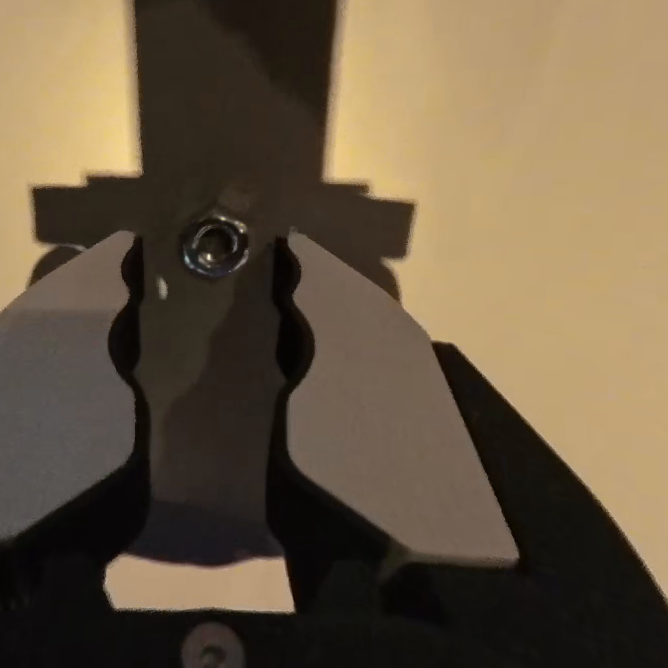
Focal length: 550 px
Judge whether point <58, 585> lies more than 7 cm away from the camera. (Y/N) N.
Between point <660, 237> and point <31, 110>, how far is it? 16.7 cm.
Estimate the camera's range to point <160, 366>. 16.0 cm.
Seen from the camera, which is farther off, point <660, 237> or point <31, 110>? Point <660, 237>.
